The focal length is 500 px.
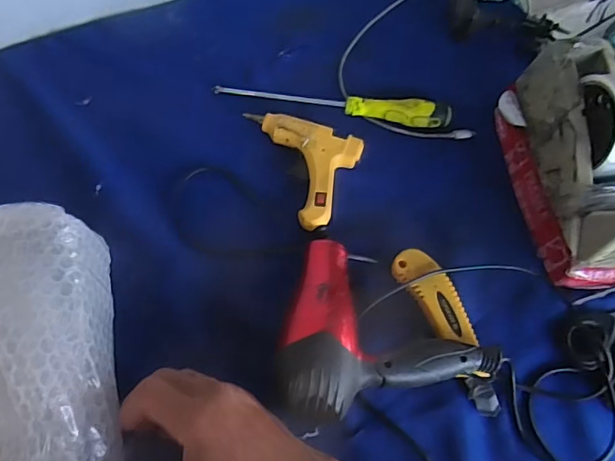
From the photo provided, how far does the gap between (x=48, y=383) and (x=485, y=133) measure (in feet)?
1.553

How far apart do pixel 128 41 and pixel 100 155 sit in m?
0.156

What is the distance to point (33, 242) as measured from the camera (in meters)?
0.329

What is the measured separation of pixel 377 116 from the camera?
53.7 centimetres

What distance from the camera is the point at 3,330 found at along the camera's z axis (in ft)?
0.964

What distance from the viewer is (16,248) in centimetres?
32.4

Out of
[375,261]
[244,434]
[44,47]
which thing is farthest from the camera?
[44,47]

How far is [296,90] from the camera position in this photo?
548 millimetres

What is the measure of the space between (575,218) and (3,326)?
1.521 ft

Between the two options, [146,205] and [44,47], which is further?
[44,47]

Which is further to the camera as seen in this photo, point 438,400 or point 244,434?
point 438,400

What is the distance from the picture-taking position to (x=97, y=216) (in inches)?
16.91

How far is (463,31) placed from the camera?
590 millimetres

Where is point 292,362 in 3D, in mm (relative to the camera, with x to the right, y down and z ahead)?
(-13, 99, 368)

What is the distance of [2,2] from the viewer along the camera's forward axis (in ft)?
1.615

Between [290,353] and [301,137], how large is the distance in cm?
22.2

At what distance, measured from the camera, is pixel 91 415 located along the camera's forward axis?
30.9 centimetres

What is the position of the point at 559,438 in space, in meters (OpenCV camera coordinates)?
(0.203, 0.170, 0.421)

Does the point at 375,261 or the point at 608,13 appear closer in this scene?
the point at 375,261

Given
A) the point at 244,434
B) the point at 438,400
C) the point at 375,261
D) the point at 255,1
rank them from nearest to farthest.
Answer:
the point at 244,434, the point at 438,400, the point at 375,261, the point at 255,1

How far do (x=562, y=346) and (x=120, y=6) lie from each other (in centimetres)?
57.4

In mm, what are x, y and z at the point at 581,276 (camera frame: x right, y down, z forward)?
(245, 42, 472)

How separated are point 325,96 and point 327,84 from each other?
1.6 cm
